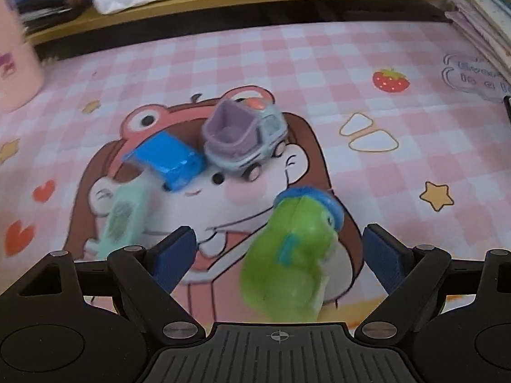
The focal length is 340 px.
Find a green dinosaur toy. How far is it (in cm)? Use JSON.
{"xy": [293, 254], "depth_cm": 15.4}
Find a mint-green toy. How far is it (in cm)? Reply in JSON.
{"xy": [125, 214], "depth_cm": 19.9}
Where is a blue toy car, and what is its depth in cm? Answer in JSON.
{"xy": [168, 160], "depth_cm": 22.8}
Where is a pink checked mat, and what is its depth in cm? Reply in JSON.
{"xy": [326, 71], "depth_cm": 33.7}
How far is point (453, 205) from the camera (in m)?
0.218
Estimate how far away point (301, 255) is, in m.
0.154
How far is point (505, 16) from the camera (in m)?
0.296
